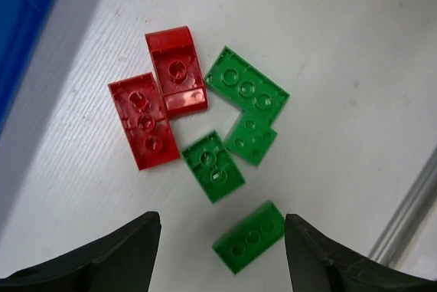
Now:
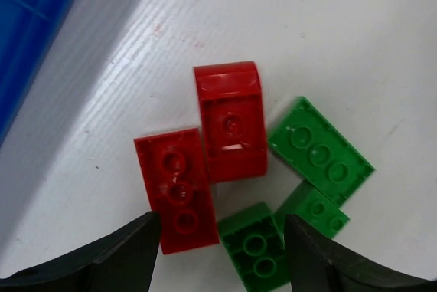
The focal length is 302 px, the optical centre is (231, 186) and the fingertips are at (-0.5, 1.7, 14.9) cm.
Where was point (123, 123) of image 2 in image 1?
[100, 82]
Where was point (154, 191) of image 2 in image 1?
[127, 123]
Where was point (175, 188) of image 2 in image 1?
[141, 120]
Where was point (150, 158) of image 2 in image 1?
[121, 98]
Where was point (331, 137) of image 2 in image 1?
[253, 75]
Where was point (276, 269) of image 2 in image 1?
[227, 177]
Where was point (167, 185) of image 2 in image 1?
[136, 119]
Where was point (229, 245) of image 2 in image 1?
[187, 159]
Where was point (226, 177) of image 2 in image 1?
[179, 110]
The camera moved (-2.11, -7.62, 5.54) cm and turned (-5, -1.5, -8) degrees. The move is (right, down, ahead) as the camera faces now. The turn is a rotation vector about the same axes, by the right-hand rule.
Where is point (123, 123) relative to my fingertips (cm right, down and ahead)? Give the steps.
Same point in image 1: (100, 82)
Lens distortion: small
With the camera's turn undone = (100, 82) rotated by (5, 1.5, 8) degrees = (123, 35)
Shift in y = 35 - 123 = -88 px
Pixels from centre = 35 - 186 = -151 px
Depth = (focal length × move down - pixels from centre × move ahead) / shift = (302 × (-7.62) - (-151) × 5.54) / (-88) = (-2301.24 - (-836.54)) / (-88) = -1464.7 / (-88) = 16.6 cm
Right of the camera = (x - centre x) × depth / focal length = (123 - 231) × 16.6 / 302 = -5.9 cm
Down from the camera = (y - centre y) × depth / focal length = (123 - 186) × 16.6 / 302 = -3.5 cm
Offset = (right, down, depth) - fingertips = (-5.9, -3.5, 16.6) - (-0.5, 1.7, 14.9) = (-5.4, -5.2, 1.7) cm
Would the fingertips close on that exact spot? no
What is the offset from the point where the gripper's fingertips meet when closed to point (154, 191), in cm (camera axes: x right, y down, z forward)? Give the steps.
Same point in image 1: (127, 123)
Lens distortion: small
With the camera's turn undone = (127, 123) rotated by (5, 1.5, 8) degrees = (145, 82)
Shift in y = 82 - 191 = -109 px
Pixels from centre = 82 - 186 = -104 px
Depth = (focal length × move down - pixels from centre × move ahead) / shift = (302 × (-7.62) - (-104) × 5.54) / (-109) = (-2301.24 - (-576.16)) / (-109) = -1725.08 / (-109) = 15.8 cm
Right of the camera = (x - centre x) × depth / focal length = (154 - 231) × 15.8 / 302 = -4.0 cm
Down from the camera = (y - centre y) × depth / focal length = (191 - 186) × 15.8 / 302 = 0.3 cm
Offset = (right, down, depth) - fingertips = (-4.0, 0.3, 15.8) - (-0.5, 1.7, 14.9) = (-3.5, -1.4, 0.9) cm
Would the fingertips close on that exact spot? no
